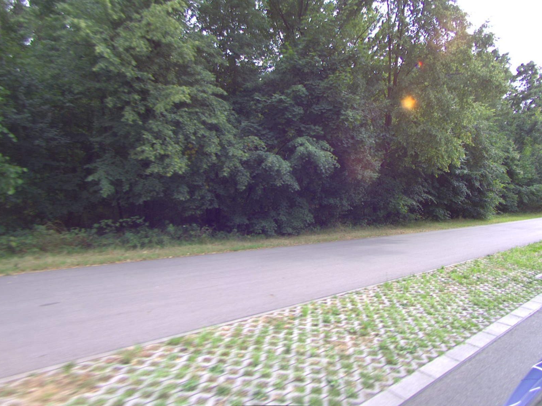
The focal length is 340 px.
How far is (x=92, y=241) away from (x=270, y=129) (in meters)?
6.54

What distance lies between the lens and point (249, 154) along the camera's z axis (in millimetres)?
10956

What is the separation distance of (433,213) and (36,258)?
780 inches

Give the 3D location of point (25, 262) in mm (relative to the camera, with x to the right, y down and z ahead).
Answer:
(-4584, 1067, 6340)

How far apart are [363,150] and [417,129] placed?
102 inches

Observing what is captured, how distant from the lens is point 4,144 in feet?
33.7

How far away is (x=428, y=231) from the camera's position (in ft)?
46.8

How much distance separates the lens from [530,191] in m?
31.8

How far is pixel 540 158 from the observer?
3618 centimetres

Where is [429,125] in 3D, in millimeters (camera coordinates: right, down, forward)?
(6951, -3272, 14670)

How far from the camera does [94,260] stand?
22.0 feet

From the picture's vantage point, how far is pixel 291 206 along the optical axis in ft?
44.1

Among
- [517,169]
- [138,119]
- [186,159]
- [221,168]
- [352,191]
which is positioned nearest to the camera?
[138,119]

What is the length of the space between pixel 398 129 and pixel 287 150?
630 centimetres

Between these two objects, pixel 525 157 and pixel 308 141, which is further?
pixel 525 157

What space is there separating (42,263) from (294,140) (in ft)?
25.5

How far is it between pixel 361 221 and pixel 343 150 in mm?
5119

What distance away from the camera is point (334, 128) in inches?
462

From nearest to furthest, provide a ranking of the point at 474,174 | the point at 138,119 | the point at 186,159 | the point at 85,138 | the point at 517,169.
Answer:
the point at 138,119
the point at 186,159
the point at 85,138
the point at 474,174
the point at 517,169

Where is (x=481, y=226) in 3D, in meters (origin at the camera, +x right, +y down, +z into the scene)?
(10.99, 1.17, 17.48)

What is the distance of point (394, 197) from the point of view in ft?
57.3

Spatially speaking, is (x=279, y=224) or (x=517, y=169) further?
(x=517, y=169)

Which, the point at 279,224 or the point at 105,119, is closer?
the point at 105,119
